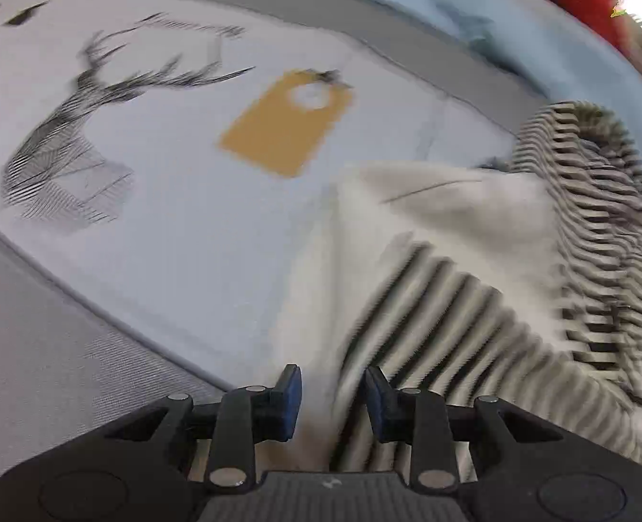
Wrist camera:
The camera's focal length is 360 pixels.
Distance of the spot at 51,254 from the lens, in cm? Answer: It's roughly 16.6cm from the lens.
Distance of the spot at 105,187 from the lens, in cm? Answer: It's roughly 19.1cm from the lens.
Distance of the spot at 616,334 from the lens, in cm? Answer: It's roughly 21.6cm from the lens.
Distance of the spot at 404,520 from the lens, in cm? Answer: It's roughly 4.5cm from the lens.
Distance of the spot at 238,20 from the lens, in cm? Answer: It's roughly 29.9cm from the lens.
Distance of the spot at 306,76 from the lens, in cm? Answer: It's roughly 27.3cm from the lens.
